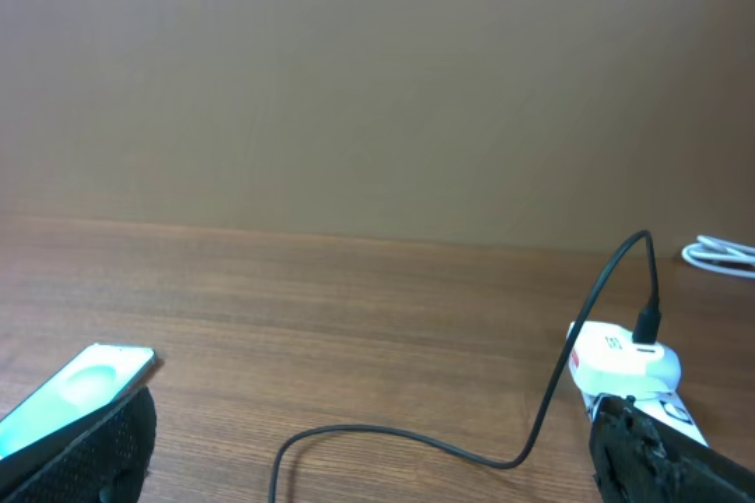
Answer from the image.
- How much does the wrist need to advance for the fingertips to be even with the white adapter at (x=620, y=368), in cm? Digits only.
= 18.4
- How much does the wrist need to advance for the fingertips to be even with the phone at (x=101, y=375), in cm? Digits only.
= 22.1
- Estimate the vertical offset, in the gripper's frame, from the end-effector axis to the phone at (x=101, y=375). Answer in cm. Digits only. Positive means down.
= 17.6
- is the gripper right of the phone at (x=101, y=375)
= Yes.
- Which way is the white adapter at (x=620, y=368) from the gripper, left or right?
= right
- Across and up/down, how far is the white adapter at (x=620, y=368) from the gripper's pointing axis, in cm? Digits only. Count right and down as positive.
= (17.2, 13.6)
